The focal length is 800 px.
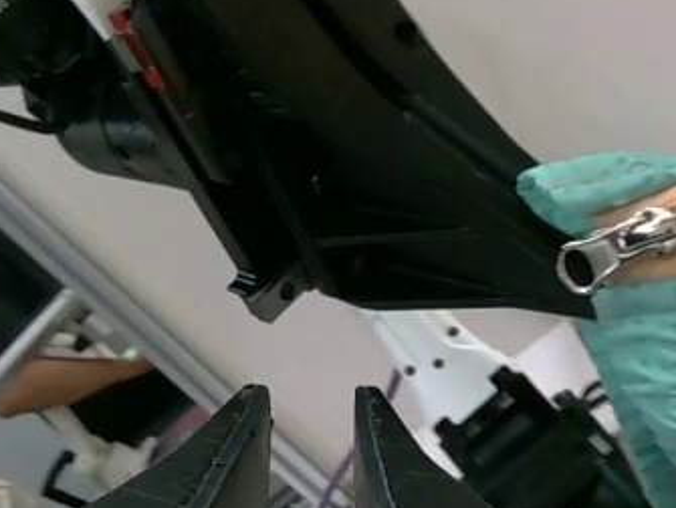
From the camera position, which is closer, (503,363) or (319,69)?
(319,69)

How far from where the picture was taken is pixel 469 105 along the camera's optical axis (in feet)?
0.643

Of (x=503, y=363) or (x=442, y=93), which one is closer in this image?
(x=442, y=93)

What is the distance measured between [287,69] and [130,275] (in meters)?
0.568

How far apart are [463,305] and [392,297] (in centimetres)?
2.2

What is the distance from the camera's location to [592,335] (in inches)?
6.84

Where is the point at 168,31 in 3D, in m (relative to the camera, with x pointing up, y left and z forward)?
(0.052, 0.040, 0.189)

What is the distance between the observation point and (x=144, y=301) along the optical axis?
73.2cm

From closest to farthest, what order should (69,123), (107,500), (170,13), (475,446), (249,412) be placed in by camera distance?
1. (107,500)
2. (249,412)
3. (170,13)
4. (69,123)
5. (475,446)

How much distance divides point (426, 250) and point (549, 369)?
0.527 meters

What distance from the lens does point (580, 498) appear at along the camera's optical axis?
1.495 ft

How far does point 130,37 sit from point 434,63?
0.074m

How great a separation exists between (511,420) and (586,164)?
0.305 meters

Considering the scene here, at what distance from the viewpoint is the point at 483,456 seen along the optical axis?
453mm

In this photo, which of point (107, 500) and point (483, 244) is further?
point (483, 244)

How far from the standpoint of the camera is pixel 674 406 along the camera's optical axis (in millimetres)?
154

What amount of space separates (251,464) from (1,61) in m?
0.175

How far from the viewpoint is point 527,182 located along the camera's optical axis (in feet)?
0.587

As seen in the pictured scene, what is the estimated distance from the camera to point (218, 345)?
0.748m

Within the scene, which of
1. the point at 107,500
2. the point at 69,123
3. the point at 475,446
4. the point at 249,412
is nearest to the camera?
the point at 107,500

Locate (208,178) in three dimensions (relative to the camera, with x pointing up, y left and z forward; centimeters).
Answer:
(2.0, 3.4, 21.1)

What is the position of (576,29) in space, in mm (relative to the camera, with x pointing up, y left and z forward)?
(190, -202, 681)

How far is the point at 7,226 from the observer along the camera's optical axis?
2.251 feet
